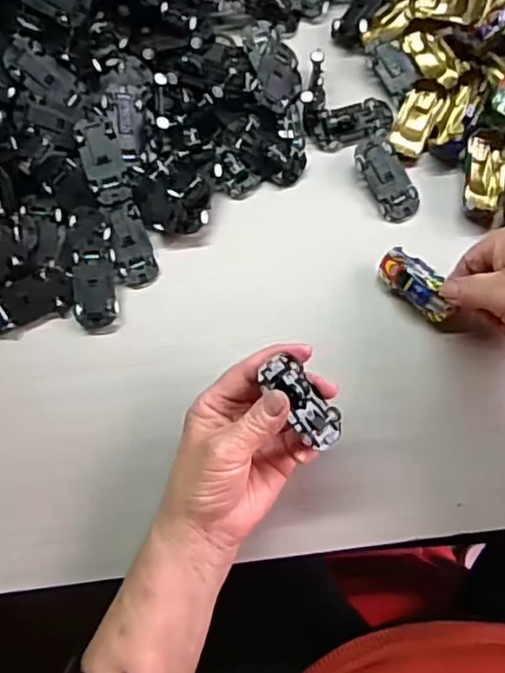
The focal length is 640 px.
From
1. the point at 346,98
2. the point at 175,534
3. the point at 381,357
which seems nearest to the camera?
the point at 175,534

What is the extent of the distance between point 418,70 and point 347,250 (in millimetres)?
162

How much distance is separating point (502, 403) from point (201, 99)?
31.9cm

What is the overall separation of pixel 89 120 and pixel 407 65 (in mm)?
252

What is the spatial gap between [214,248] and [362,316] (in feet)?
0.413

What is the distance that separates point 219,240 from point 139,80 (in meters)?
0.140

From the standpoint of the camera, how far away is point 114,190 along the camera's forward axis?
48.8cm

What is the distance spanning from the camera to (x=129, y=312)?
482 millimetres

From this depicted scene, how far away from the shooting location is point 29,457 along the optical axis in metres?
0.474

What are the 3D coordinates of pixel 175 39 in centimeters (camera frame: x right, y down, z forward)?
(-5.9, -22.9, 51.3)

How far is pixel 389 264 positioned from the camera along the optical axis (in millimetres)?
457

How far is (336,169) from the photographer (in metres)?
0.501

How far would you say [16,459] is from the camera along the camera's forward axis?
1.560 feet

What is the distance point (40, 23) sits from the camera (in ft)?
1.593

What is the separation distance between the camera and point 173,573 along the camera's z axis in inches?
14.87

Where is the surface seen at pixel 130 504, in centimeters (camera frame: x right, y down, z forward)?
(-8.5, 11.9, 44.8)

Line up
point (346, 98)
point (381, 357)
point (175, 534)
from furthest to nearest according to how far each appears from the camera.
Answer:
point (346, 98), point (381, 357), point (175, 534)

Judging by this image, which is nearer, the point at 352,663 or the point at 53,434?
the point at 352,663

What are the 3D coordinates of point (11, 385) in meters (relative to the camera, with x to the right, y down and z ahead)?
(-0.175, 0.037, 0.478)

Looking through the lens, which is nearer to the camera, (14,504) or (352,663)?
(352,663)

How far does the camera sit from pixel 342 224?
0.493 meters

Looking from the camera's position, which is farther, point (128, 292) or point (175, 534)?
point (128, 292)

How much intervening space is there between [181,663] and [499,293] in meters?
0.297
